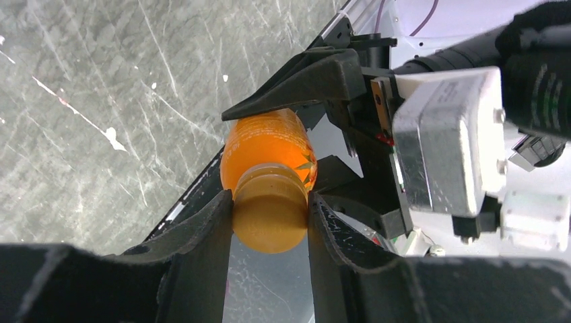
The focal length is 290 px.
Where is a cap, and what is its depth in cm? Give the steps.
Pixel: (270, 196)
Opposite edges: (270, 164), (270, 253)
Size in the image = 253 − 164 = 89 px
Actual size ≈ 4.5 cm
Distance from the camera = focal length × actual size / size in the image = 290 × 4.5 / 89 = 14.7 cm
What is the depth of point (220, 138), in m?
0.45
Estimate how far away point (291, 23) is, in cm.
50.4
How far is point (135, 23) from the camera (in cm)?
34.3
